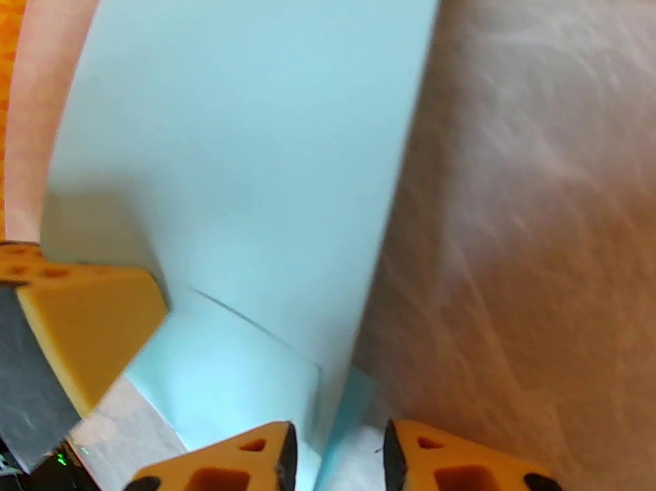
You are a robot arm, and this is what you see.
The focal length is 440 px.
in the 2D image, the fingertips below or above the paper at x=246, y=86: below
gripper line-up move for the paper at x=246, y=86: 22 mm left; 66 mm up
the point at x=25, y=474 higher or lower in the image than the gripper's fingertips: lower
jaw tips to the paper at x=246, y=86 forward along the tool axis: 42 mm
